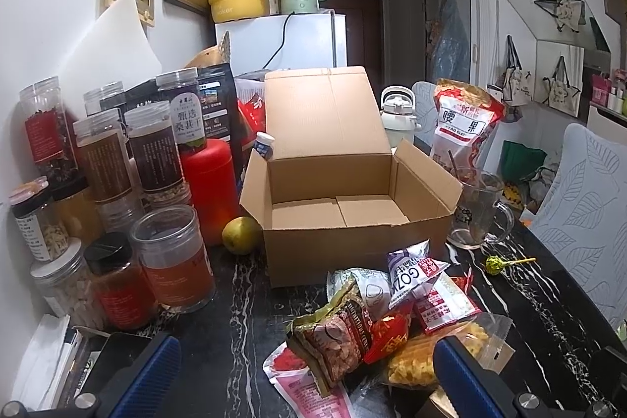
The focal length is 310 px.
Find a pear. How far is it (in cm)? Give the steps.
Position in the image: (241, 235)
Edges: (230, 220), (253, 250)
Size in pixels = √((253 - 230)² + (250 - 220)²) = 38 px
True size ≈ 5.3 cm
Distance from the camera = focal length × true size / size in pixels = 310 × 5.3 / 38 = 43.2 cm
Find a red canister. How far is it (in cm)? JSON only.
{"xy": [211, 184], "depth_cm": 41.1}
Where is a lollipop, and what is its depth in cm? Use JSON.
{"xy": [503, 265], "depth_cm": 35.8}
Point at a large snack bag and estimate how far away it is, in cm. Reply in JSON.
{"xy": [464, 130], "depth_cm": 49.5}
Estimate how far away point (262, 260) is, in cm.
43.5
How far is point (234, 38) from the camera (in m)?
0.95
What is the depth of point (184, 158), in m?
0.38
